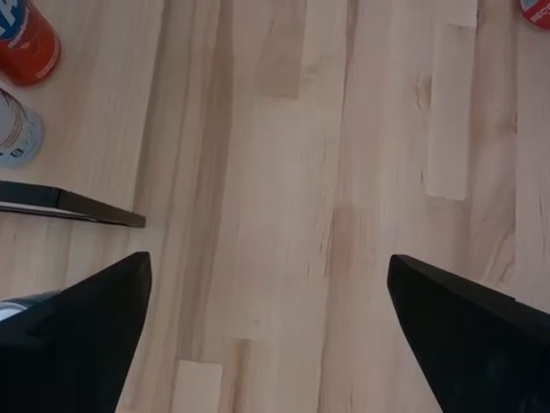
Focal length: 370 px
Your fingertips get to the orange aluminium can seen at x=0, y=29 if you move the hand 0.186 m to the left, 0.087 m up and 0.192 m forward.
